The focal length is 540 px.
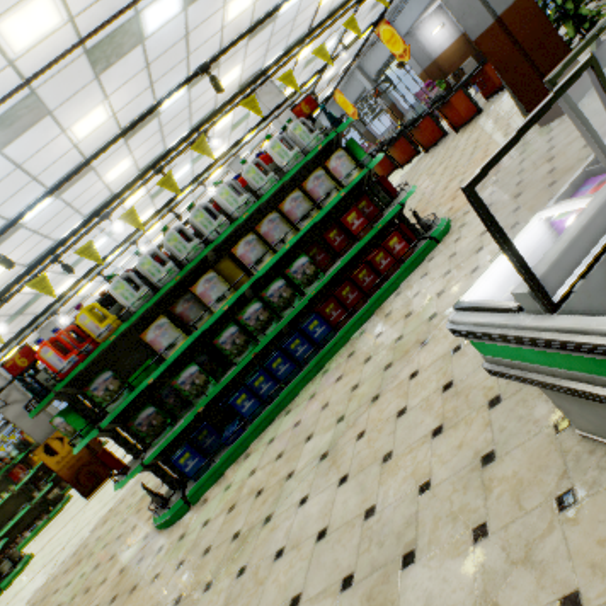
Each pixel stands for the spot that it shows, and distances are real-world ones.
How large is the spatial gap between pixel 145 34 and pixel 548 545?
9.13 metres

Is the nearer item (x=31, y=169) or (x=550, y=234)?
(x=550, y=234)

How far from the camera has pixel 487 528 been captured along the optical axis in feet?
7.55

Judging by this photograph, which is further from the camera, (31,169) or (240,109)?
(240,109)

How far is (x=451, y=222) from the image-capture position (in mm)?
7241

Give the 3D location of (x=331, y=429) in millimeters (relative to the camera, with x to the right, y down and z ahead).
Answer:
(276, 1101, 4774)

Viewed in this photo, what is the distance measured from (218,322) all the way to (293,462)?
256cm

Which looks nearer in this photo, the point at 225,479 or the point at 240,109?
the point at 225,479

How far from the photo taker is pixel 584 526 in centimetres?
189

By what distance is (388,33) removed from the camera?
9398 mm

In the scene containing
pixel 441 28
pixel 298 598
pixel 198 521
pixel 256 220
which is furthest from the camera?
pixel 441 28

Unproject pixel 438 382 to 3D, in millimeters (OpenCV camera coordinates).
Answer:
(984, 566, 3799)

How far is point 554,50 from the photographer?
6819 mm

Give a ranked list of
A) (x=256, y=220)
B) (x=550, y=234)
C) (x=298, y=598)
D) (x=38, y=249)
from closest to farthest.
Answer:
(x=550, y=234), (x=298, y=598), (x=256, y=220), (x=38, y=249)

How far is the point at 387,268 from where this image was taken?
22.3 ft

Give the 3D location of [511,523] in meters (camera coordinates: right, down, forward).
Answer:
(0.89, 0.94, 2.21)

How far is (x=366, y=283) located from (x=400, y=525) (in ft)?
13.7

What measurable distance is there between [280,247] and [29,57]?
3817mm

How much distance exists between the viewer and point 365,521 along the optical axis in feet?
10.4

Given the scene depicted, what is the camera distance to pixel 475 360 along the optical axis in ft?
11.8

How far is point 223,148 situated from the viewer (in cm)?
2116

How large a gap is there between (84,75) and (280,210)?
4.10 meters

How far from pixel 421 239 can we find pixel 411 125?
1117 centimetres
